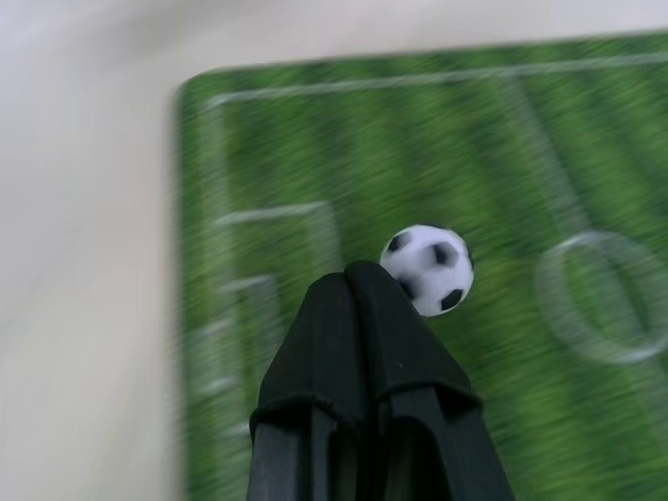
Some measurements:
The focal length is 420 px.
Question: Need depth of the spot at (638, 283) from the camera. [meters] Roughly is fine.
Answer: 0.12 m

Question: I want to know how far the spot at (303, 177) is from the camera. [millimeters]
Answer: 136 mm

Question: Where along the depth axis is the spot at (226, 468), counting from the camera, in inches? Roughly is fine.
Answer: 4 in

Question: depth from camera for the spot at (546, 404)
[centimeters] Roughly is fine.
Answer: 11 cm

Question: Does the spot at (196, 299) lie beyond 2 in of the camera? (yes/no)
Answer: yes

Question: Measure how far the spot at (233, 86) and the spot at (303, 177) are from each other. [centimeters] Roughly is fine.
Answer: 5 cm

